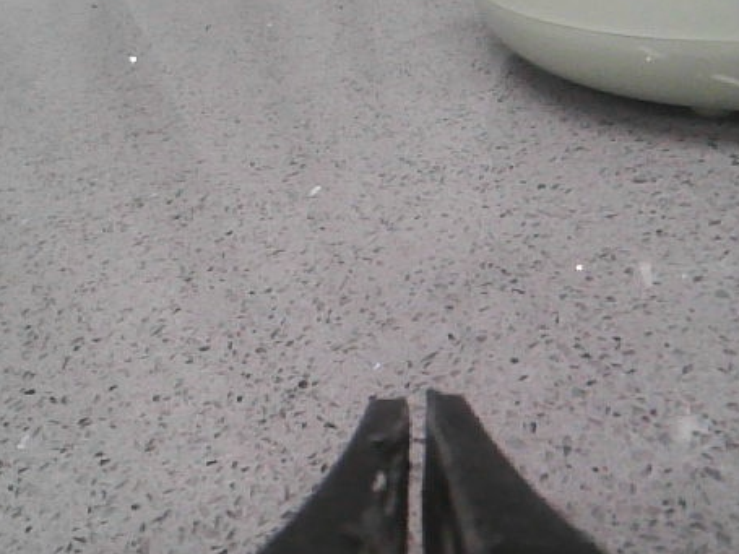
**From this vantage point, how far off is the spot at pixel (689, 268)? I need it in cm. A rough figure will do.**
Roughly 21 centimetres.

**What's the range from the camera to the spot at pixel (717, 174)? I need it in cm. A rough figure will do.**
Roughly 24 centimetres.

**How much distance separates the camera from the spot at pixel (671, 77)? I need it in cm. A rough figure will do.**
Roughly 24 centimetres.

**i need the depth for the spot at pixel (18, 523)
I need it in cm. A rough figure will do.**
Roughly 18 centimetres.

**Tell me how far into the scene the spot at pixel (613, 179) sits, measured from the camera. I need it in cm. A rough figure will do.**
Roughly 25 centimetres.

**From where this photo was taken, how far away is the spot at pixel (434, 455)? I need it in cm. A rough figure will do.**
Roughly 9 centimetres.

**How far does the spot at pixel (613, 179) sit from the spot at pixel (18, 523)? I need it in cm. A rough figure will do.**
Roughly 19 centimetres.

